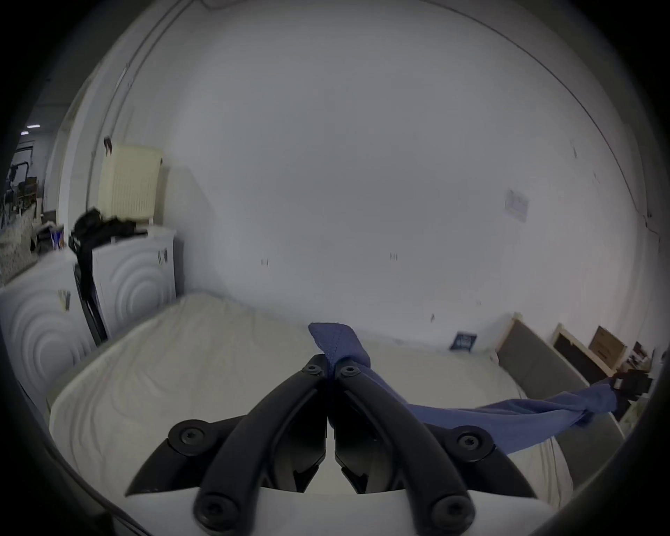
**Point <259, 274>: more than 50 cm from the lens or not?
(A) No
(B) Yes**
B

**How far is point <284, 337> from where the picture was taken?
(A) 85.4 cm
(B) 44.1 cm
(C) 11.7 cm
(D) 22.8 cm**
A

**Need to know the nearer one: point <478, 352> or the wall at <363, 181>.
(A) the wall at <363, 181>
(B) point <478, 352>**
A

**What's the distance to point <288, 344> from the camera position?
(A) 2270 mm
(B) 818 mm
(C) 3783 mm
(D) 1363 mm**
B

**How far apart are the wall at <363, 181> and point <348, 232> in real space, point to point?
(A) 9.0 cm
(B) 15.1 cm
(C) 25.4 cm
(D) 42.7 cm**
C

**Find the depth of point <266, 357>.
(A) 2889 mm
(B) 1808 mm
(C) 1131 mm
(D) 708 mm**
D

